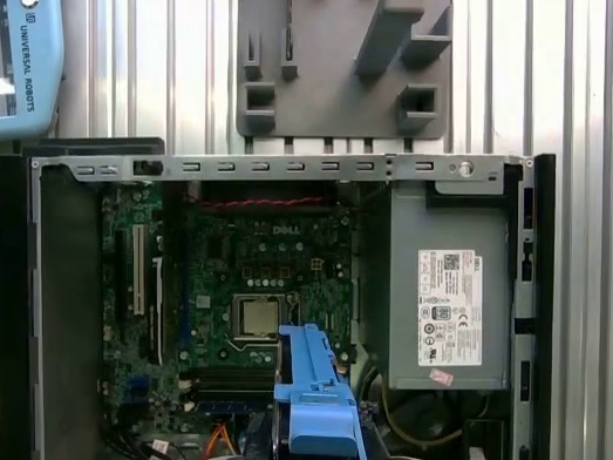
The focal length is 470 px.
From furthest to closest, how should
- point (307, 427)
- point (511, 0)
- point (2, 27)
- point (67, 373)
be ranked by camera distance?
point (511, 0), point (2, 27), point (67, 373), point (307, 427)

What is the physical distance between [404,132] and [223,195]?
0.231 metres

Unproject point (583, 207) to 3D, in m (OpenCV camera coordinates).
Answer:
(0.276, -0.022, 0.475)

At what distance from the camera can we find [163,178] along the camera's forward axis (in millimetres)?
292

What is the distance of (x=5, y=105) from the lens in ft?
1.394

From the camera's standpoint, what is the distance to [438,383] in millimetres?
309

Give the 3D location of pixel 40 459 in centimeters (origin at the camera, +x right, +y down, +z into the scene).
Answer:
(-17.7, 15.2, 29.0)

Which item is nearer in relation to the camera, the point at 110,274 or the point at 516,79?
the point at 110,274

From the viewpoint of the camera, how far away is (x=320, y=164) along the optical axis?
0.970 ft

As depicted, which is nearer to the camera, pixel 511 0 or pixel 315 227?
pixel 315 227

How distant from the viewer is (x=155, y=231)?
0.440 meters

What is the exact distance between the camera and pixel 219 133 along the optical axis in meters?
0.464

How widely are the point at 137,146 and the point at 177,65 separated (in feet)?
0.579

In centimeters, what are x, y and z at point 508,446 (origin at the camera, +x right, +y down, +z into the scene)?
(13.4, 14.4, 30.6)

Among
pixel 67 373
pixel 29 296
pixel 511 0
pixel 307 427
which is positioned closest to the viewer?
pixel 307 427

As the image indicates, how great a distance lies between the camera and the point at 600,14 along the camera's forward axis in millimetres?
481

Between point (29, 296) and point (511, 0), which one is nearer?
point (29, 296)

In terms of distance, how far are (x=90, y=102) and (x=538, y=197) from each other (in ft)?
1.353

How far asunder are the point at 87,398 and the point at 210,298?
0.468ft

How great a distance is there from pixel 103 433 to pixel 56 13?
392 millimetres

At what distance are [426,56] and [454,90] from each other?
4.5 centimetres

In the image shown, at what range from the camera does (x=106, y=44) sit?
463 mm

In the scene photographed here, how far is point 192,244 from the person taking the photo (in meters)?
0.446
